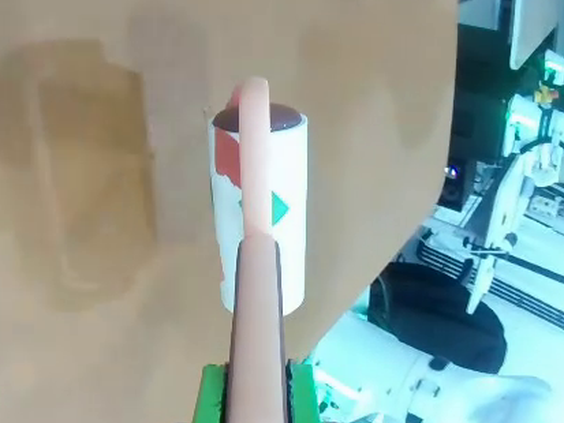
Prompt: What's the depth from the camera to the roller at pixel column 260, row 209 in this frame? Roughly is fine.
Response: 177 mm.

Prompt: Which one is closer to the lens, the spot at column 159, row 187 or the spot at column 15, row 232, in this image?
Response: The spot at column 15, row 232.

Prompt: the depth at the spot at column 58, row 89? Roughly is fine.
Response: 198 mm.

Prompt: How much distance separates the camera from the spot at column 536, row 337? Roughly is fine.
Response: 3130 mm.

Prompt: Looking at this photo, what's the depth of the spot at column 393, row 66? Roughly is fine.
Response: 470 mm.

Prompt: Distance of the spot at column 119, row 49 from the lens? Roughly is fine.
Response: 219 mm.

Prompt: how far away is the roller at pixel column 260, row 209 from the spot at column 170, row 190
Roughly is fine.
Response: 112 mm.

